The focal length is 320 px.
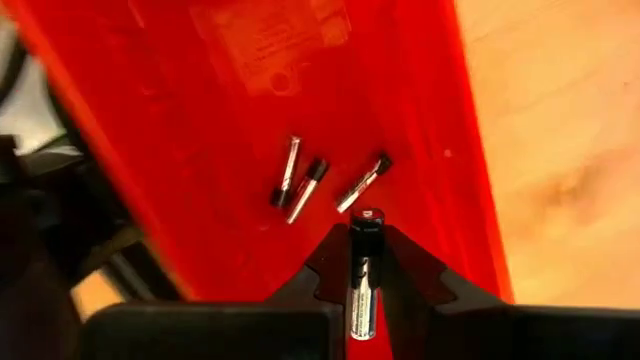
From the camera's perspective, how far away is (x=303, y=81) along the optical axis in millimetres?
176

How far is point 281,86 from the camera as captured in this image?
0.580ft

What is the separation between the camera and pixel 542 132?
7.45 inches

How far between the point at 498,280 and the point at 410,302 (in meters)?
0.054

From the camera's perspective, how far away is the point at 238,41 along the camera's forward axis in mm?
169

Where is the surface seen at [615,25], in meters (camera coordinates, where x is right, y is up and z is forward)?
(0.155, 0.084, 0.171)

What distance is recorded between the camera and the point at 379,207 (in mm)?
199

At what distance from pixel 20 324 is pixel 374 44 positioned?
0.567 ft

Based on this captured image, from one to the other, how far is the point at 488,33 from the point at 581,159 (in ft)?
0.322

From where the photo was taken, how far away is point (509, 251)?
21.6 cm

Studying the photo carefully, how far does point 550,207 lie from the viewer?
0.674ft

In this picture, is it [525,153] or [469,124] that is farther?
[525,153]

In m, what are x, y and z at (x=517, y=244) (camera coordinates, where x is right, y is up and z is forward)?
(0.130, -0.041, 0.214)

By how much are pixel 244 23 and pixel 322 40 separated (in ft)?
0.135

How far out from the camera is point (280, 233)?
20.4 centimetres

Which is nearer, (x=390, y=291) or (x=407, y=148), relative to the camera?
(x=390, y=291)

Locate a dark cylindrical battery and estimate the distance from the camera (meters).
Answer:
(365, 270), 0.095 meters

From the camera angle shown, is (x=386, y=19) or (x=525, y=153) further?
(x=525, y=153)
